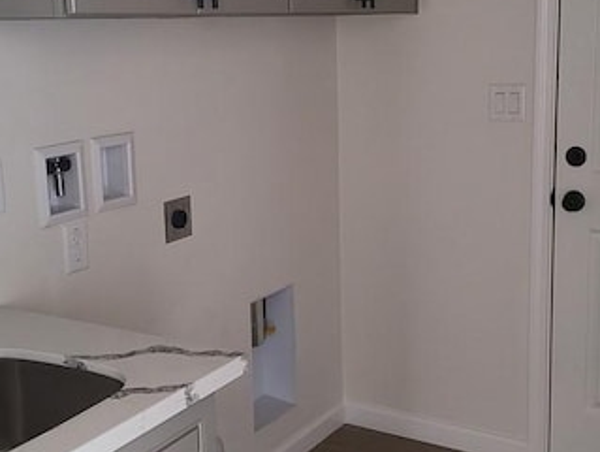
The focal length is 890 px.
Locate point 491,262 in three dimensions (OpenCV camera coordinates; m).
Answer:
(0.66, 0.12, 3.02)

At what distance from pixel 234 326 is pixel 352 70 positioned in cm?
102

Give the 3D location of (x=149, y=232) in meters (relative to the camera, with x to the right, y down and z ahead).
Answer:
(-0.40, 0.02, 2.40)

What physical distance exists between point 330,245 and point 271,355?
0.45 meters

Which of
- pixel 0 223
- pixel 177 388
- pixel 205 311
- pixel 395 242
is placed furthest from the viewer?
pixel 395 242

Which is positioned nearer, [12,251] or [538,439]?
[12,251]

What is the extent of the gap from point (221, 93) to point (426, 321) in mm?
1172

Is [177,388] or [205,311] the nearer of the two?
[177,388]

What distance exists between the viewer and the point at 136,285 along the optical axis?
239 centimetres

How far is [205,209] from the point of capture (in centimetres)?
261

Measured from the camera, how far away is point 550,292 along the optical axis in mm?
2940

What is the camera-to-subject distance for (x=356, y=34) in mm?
3106

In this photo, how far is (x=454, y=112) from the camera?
117 inches

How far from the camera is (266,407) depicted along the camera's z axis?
3.11m

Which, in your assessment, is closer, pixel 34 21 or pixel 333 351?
pixel 34 21

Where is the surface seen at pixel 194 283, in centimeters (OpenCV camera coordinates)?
(-30, 17, 260)

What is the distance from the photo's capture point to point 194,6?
1.98 meters

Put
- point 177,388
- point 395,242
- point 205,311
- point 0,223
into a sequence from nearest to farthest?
point 177,388 < point 0,223 < point 205,311 < point 395,242

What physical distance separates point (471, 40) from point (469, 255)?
2.41 feet

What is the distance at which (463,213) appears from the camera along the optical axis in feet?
9.99

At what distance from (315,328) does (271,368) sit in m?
0.21

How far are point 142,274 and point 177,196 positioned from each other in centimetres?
24

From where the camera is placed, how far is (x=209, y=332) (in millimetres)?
2682
